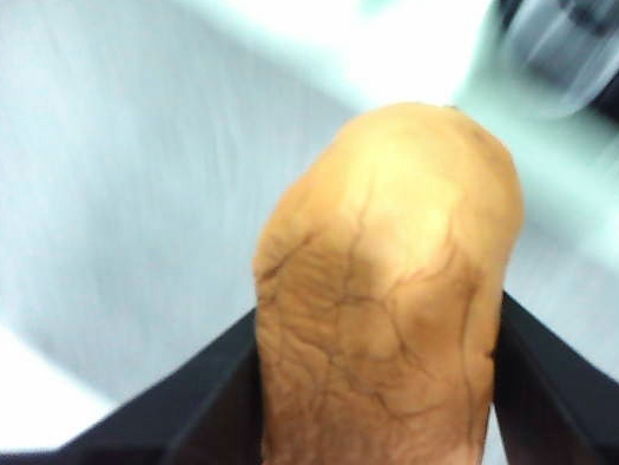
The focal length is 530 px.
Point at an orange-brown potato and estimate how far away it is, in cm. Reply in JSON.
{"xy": [383, 251], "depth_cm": 8.1}
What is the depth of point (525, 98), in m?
0.163
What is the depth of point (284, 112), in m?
0.236
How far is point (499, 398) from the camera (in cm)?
9.8
